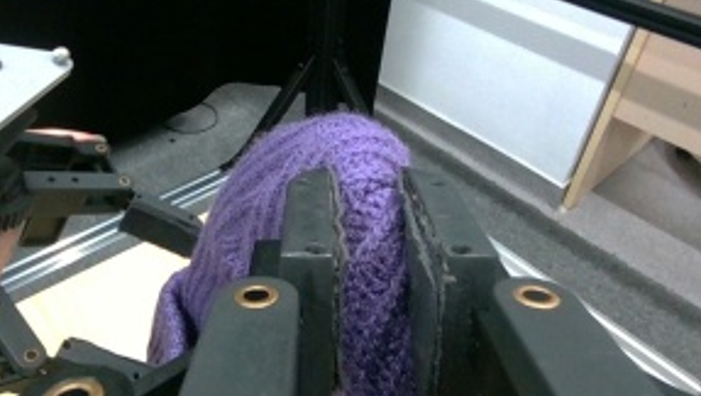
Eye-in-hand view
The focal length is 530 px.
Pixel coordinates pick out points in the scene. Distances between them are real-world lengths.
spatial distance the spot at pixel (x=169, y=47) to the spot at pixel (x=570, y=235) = 1.23 m
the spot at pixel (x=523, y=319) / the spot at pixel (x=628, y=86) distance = 1.41 m
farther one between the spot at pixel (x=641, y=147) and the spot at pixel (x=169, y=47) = The spot at pixel (x=641, y=147)
